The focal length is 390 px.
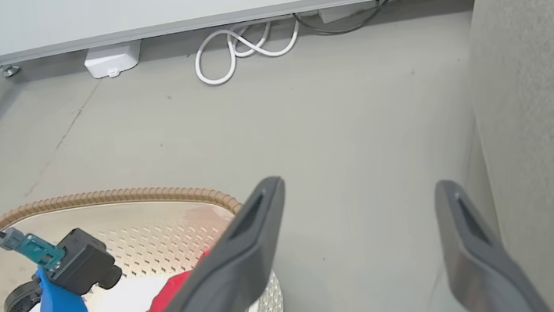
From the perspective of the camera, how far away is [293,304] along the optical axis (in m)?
0.420

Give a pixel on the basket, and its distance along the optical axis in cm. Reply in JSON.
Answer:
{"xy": [115, 195], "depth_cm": 38.1}

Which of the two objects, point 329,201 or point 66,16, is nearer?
point 329,201

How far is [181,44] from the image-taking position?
824mm

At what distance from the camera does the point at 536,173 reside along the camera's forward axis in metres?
0.183

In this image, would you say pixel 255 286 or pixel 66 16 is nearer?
pixel 255 286

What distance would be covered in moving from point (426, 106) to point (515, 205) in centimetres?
33.2

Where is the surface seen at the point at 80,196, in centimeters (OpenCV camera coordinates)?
(-17.6, 3.8, 39.1)

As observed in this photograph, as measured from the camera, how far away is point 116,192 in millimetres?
381

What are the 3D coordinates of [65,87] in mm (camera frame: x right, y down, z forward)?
(-406, -132, 848)

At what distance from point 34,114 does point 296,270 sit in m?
0.637

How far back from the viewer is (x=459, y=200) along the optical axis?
0.281 feet

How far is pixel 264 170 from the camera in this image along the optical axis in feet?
1.821

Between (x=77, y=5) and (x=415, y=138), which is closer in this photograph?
(x=415, y=138)

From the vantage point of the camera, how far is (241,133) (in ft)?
2.019

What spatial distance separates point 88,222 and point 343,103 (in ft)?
1.196

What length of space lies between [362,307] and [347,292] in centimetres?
2.4

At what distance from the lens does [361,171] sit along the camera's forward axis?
500 mm
